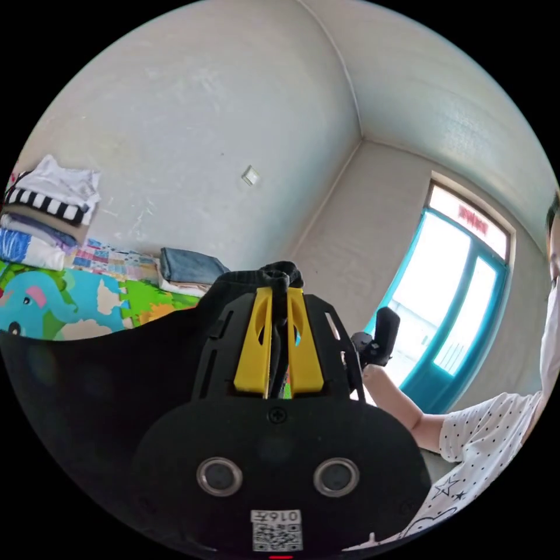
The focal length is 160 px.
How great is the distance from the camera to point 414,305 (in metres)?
1.525

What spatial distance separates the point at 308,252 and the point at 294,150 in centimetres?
109.6

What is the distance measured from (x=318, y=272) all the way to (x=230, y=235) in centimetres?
105.4

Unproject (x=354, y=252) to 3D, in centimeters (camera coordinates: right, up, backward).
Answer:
(77.2, 34.7, -162.6)

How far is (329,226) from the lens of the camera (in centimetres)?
176.9

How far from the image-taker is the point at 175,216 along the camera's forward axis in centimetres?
73.4

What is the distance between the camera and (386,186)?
1470mm

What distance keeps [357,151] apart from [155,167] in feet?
7.545

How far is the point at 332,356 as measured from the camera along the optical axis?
0.233 feet

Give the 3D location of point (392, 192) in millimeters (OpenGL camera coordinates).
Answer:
(1264, 1054, -1438)

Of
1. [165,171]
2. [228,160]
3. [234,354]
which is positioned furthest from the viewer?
[228,160]

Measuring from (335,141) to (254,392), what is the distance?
2.082 metres

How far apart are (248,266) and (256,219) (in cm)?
42.1

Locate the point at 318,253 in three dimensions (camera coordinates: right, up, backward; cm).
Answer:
(41.9, 36.3, -180.8)

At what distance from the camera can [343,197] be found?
1.705 metres

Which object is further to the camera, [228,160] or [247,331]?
[228,160]

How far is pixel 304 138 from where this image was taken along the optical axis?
40.48 inches

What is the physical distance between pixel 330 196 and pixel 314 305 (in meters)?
2.077

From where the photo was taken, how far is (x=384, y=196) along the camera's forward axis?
58.33 inches

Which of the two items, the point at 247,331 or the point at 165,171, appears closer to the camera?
the point at 247,331

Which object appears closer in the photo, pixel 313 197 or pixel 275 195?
pixel 275 195

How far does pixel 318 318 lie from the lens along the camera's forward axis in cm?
9.2

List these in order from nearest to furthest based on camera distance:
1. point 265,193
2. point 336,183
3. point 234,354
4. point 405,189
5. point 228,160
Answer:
point 234,354 → point 228,160 → point 265,193 → point 405,189 → point 336,183
